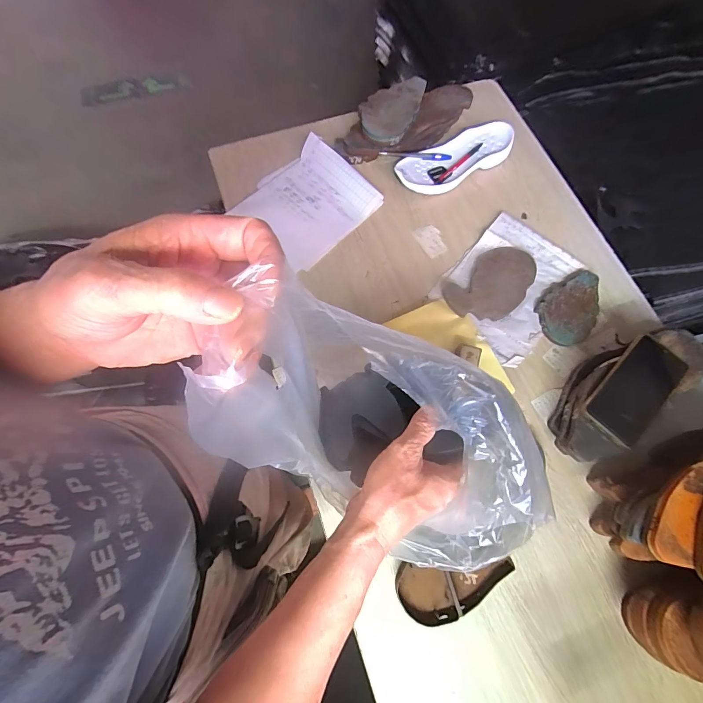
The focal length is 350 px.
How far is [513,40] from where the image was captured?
0.841 m

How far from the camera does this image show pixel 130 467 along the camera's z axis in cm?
28.4

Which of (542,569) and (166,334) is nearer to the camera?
(166,334)

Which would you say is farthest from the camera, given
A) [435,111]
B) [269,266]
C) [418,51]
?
[418,51]

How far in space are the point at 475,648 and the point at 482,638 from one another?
0.016m

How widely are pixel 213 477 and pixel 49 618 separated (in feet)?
0.762

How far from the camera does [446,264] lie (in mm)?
666

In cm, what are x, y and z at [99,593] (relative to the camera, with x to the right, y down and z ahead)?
(-14.3, 13.7, 19.9)

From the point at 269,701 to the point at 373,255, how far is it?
2.015ft

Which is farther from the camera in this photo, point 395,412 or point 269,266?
point 395,412

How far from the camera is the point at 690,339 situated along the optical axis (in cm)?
53.8

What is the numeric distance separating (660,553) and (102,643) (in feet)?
1.755

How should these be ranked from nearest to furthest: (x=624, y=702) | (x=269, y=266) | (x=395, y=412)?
(x=269, y=266) → (x=395, y=412) → (x=624, y=702)

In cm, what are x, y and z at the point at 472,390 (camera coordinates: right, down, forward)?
(9.1, 3.0, 26.6)

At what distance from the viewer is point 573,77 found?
902mm

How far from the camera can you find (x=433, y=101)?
2.416 ft

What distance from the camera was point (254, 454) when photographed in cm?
23.6

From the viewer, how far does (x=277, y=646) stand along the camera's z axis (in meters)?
0.249

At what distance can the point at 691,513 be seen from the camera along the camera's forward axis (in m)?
0.410

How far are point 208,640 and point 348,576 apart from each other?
0.182 meters

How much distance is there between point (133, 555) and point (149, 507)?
42mm

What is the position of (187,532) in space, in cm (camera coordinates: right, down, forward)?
(-14.0, 15.5, 30.2)
